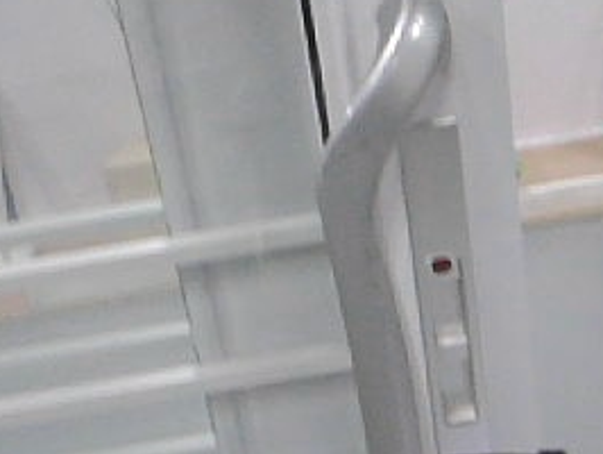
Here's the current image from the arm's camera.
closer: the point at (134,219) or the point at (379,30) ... point at (379,30)
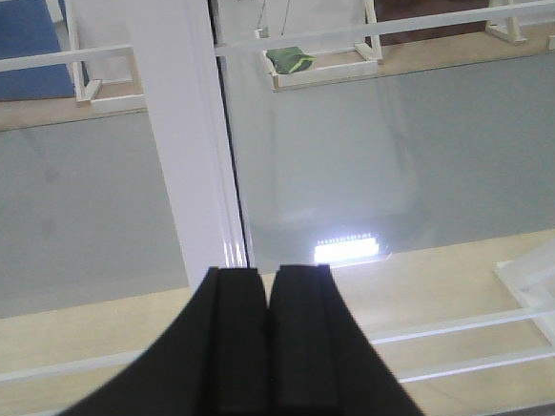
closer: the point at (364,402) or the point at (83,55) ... point at (364,402)
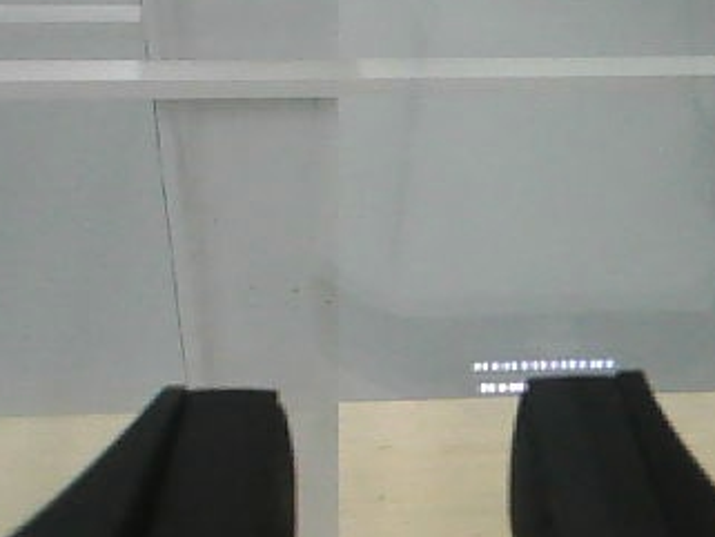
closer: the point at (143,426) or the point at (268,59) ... point at (143,426)
